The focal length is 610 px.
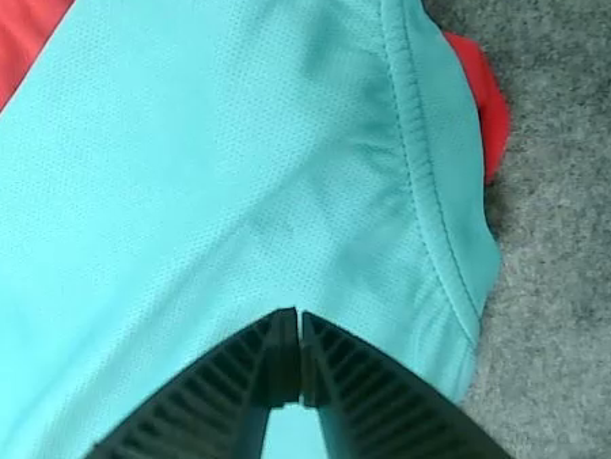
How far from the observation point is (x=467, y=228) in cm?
19.4

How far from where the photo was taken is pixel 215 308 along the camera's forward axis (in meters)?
0.186

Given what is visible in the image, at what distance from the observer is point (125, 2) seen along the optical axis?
0.181 m

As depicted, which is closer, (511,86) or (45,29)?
(45,29)

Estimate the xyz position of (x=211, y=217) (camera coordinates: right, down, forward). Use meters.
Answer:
(-0.027, -0.003, 0.180)

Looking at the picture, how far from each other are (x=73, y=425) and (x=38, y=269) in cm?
5.0

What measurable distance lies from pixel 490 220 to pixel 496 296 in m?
0.030

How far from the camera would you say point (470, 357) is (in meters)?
0.210

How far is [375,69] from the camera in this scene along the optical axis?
0.177 m

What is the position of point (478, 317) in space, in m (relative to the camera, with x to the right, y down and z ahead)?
(0.058, 0.030, 0.204)

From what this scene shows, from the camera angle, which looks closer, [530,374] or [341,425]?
[341,425]

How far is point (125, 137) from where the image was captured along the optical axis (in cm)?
18.6

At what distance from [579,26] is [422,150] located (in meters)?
0.085

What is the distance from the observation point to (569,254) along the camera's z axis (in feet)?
0.756

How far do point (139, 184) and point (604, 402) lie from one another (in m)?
0.196

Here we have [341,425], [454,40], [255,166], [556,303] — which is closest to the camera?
[341,425]

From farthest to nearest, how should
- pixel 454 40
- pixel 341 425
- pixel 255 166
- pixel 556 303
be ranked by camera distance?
pixel 556 303, pixel 454 40, pixel 255 166, pixel 341 425

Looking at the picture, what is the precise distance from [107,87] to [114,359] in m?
0.082

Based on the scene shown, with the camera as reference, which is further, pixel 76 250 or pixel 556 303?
pixel 556 303

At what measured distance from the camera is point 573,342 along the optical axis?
23.7 centimetres

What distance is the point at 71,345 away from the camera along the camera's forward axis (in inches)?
7.67

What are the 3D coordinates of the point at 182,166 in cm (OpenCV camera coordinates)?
(-3.6, -1.9, 18.1)
